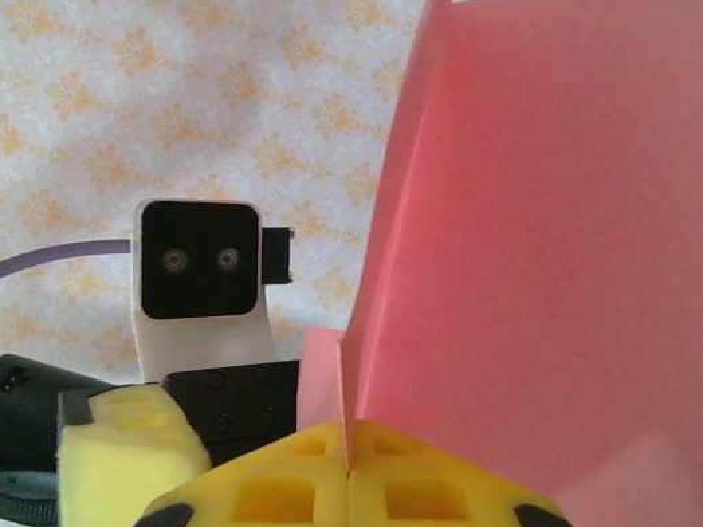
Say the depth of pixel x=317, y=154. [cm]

About 67.6 cm

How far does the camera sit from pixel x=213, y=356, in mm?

About 195 mm

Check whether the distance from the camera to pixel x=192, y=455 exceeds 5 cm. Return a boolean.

True

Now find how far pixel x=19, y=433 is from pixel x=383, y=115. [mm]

About 567 mm

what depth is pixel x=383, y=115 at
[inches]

About 26.9 in

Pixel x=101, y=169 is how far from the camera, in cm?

About 62.9 cm

